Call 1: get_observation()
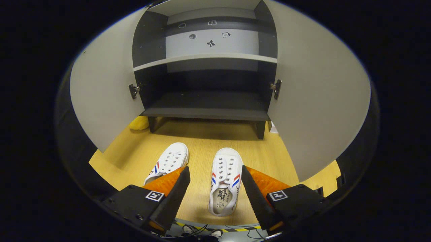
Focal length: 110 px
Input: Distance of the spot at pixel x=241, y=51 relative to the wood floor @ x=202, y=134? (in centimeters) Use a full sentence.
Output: Measured in 3D, the distance from the wood floor @ x=202, y=134 to the spot at pixel x=241, y=51 is 48.1 centimeters.
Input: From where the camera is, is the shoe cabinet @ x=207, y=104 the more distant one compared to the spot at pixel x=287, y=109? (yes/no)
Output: yes
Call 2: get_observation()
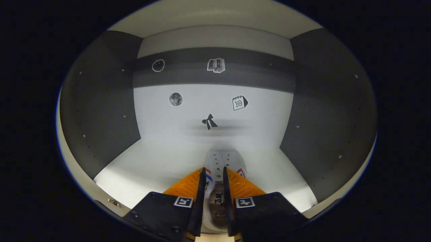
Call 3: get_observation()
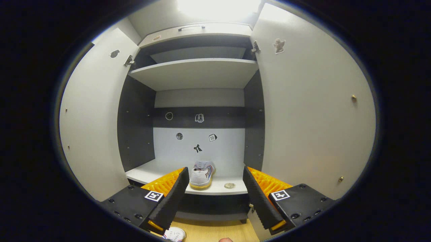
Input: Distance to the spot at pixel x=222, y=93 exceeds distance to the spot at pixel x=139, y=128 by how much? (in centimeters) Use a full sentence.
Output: Seen from the camera, the spot at pixel x=222, y=93 lies further off than the spot at pixel x=139, y=128 by about 13.0 centimeters.
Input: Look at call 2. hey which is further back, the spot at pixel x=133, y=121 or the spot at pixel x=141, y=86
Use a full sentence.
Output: As for the spot at pixel x=133, y=121 and the spot at pixel x=141, y=86, the farther away is the spot at pixel x=133, y=121.
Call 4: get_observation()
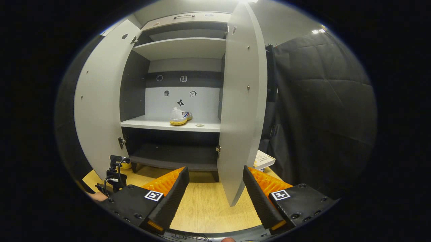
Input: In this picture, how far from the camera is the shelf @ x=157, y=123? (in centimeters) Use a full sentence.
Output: In this image, the depth of the shelf @ x=157, y=123 is roughly 40.3 centimeters.
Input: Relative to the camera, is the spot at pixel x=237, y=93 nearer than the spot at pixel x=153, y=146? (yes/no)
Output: yes
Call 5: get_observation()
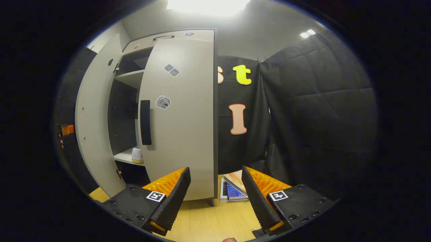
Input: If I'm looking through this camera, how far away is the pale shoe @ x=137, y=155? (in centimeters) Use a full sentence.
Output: The scene depth at the pale shoe @ x=137, y=155 is 30.8 centimeters.
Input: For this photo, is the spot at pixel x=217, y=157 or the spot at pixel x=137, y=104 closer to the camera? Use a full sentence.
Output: Between the spot at pixel x=217, y=157 and the spot at pixel x=137, y=104, the lens is nearest to the spot at pixel x=217, y=157.
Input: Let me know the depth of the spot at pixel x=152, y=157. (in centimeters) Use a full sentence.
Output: The depth of the spot at pixel x=152, y=157 is 29.8 centimeters.
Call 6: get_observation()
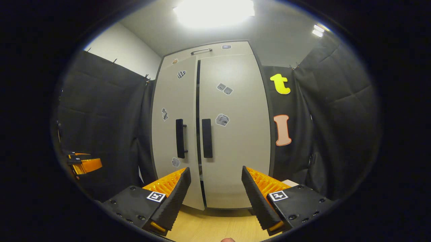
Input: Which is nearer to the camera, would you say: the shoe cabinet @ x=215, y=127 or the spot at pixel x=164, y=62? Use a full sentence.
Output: Out of the shoe cabinet @ x=215, y=127 and the spot at pixel x=164, y=62, closest to the camera is the shoe cabinet @ x=215, y=127.
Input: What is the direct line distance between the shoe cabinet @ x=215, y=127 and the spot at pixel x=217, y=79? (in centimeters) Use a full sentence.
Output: distance from the shoe cabinet @ x=215, y=127 to the spot at pixel x=217, y=79 is roughly 21.0 centimeters
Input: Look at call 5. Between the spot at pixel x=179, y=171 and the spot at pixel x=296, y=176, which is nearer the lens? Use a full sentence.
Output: Comparing the spot at pixel x=296, y=176 with the spot at pixel x=179, y=171, the nearer to the camera is the spot at pixel x=179, y=171.
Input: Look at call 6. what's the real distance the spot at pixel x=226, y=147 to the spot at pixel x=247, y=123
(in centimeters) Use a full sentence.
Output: The distance of the spot at pixel x=226, y=147 from the spot at pixel x=247, y=123 is about 11.2 centimeters.
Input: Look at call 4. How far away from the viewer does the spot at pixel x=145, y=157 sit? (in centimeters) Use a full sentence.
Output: The spot at pixel x=145, y=157 is at a depth of 40.6 centimeters.
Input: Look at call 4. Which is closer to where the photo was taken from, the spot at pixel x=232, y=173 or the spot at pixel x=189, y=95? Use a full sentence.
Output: Of the spot at pixel x=232, y=173 and the spot at pixel x=189, y=95, the camera is closer to the spot at pixel x=232, y=173.
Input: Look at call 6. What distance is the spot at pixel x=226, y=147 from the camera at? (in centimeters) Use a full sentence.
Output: The spot at pixel x=226, y=147 is at a depth of 34.7 centimeters.
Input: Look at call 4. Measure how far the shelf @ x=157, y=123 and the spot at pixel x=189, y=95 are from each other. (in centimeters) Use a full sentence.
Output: In the real scene, the shelf @ x=157, y=123 and the spot at pixel x=189, y=95 are separated by 29.2 centimeters, point to point.
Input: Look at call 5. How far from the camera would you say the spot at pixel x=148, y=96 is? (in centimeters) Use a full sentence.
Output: The spot at pixel x=148, y=96 is at a depth of 27.9 centimeters.
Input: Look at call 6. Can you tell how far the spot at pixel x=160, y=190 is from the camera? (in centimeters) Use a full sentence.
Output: The spot at pixel x=160, y=190 lies at roughly 7.5 centimeters from the camera.
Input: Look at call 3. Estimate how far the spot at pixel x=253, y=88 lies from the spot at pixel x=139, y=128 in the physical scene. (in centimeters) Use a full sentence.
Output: The distance from the spot at pixel x=139, y=128 to the spot at pixel x=253, y=88 is 50.2 centimeters.
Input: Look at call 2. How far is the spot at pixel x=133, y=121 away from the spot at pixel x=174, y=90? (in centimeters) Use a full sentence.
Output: The spot at pixel x=133, y=121 and the spot at pixel x=174, y=90 sit about 17.9 centimeters from each other.
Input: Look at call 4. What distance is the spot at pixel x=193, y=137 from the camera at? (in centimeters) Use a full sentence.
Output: The spot at pixel x=193, y=137 appears at a camera distance of 64.7 centimeters.
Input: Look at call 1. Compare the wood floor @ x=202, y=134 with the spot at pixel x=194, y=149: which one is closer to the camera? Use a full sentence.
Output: Weighing the wood floor @ x=202, y=134 against the spot at pixel x=194, y=149 for camera distance, the nearer is the spot at pixel x=194, y=149.
